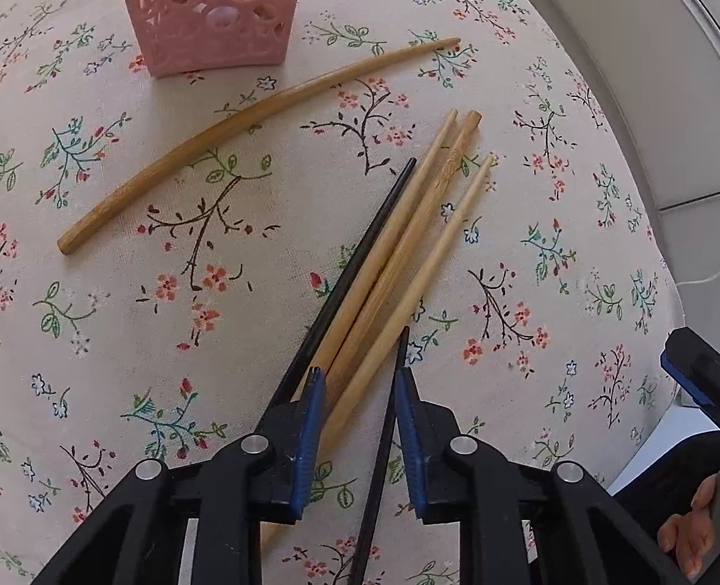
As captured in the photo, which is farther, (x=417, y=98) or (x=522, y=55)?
(x=522, y=55)

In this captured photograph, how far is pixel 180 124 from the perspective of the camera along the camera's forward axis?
0.412ft

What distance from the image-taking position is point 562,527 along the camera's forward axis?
0.048 m

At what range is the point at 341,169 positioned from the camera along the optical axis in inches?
5.63

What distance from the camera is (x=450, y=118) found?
0.160 meters

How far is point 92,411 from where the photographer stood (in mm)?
105

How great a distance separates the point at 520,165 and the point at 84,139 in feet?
0.729

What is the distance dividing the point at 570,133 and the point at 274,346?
0.225 m

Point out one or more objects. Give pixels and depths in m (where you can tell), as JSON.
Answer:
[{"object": "floral tablecloth", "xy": [51, 263]}, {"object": "black chopstick", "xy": [375, 479], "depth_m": 0.133}]

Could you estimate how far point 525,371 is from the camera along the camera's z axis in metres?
0.159

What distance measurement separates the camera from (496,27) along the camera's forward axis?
0.607 feet

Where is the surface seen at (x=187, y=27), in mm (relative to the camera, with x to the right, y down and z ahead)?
(-70, -106, 98)

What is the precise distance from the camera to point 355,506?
13.1 cm

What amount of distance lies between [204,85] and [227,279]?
0.093 meters

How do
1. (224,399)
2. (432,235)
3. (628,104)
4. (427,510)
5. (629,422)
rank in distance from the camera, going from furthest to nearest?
(628,104), (629,422), (432,235), (224,399), (427,510)

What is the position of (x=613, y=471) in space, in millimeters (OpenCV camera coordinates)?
(181, 128, 179)

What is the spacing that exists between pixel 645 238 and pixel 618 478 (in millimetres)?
184

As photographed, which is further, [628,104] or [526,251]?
[628,104]
